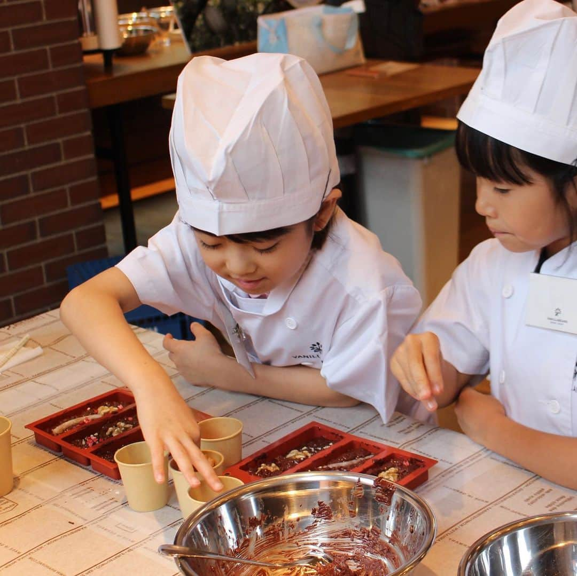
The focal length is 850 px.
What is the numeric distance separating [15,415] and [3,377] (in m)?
0.15

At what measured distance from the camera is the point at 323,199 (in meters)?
1.26

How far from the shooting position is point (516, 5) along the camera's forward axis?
3.86 ft

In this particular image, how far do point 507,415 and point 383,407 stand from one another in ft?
0.72

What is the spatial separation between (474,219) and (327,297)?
3237 mm

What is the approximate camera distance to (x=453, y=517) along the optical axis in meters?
1.05

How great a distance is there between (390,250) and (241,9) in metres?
1.18

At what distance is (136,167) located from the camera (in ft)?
14.0

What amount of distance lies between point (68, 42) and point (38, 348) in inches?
56.6

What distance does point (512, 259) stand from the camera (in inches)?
53.7

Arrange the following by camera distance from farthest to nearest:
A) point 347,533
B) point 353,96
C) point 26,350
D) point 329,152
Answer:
point 353,96
point 26,350
point 329,152
point 347,533

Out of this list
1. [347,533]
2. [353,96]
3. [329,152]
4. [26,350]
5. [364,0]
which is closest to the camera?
[347,533]

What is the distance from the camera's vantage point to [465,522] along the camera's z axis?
40.9 inches

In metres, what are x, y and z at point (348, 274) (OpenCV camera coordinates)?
(0.10, -0.02, 1.39)

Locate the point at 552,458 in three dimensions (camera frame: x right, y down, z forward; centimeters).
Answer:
(35, 23, 113)

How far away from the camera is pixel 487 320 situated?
140 centimetres

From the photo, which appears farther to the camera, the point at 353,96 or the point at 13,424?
the point at 353,96

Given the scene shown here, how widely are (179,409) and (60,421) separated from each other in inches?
12.5

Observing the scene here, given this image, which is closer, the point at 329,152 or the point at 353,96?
the point at 329,152

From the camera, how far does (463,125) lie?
1215 millimetres

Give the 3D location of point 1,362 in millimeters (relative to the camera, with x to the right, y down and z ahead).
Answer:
(-517, 134, 1538)

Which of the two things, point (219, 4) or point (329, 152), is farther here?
point (219, 4)

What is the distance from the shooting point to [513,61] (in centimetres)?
113
